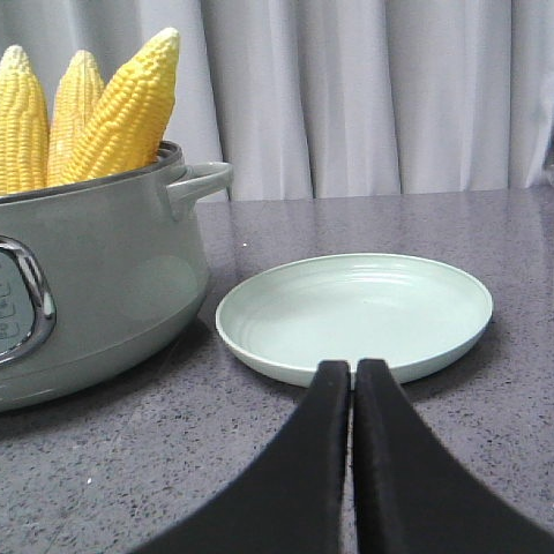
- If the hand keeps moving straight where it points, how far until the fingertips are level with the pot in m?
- Roughly 0.21 meters.
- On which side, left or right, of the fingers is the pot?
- Left.
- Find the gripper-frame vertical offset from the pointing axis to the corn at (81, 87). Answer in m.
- 0.03 meters up.
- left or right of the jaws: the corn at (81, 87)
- Left.
